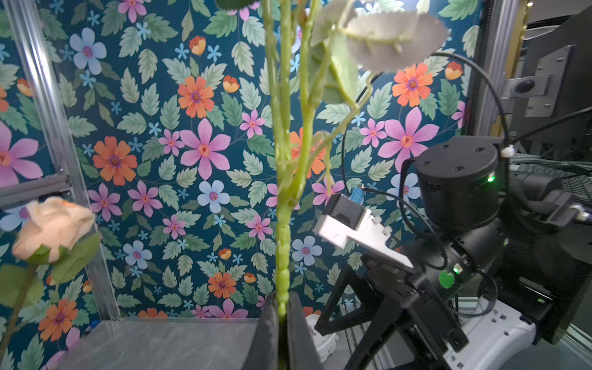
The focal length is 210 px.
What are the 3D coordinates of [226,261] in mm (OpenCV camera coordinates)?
(-172, 206, 614)

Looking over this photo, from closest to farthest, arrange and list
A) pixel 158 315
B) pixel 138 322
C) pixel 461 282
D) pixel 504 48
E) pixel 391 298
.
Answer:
pixel 391 298 → pixel 461 282 → pixel 504 48 → pixel 138 322 → pixel 158 315

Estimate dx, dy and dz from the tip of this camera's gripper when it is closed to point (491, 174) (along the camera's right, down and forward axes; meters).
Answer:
(0.165, -0.060, 0.070)

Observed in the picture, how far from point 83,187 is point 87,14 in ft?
1.29

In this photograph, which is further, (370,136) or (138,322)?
(138,322)

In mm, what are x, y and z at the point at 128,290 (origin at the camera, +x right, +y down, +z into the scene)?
(-490, 305, 652)

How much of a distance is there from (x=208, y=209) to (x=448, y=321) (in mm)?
533

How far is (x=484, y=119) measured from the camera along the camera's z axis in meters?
0.46

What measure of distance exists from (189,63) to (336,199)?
1.556 ft

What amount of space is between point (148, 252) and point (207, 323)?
0.849 feet

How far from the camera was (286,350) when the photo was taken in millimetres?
73

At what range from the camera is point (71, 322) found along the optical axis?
556 millimetres

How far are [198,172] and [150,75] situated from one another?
23.6 cm

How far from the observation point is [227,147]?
1.721 feet

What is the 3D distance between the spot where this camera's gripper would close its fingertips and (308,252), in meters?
0.52

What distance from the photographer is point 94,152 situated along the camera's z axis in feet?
1.79

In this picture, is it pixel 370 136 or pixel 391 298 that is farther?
pixel 370 136

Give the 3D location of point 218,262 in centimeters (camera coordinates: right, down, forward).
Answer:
(-19.5, 20.8, 61.5)

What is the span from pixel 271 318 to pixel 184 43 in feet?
1.87

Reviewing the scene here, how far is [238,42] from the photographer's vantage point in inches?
18.16

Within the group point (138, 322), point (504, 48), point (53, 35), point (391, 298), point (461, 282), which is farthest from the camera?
point (138, 322)

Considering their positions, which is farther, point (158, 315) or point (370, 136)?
point (158, 315)

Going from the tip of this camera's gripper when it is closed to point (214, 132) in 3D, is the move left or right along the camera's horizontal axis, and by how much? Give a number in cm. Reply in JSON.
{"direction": "left", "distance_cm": 17.4}

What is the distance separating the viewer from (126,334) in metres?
0.56

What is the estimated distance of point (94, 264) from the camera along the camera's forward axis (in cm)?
60.3

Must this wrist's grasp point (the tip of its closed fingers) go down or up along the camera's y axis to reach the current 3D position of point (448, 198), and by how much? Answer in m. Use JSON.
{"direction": "up", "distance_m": 0.042}

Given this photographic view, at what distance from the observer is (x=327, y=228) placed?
7.88 inches
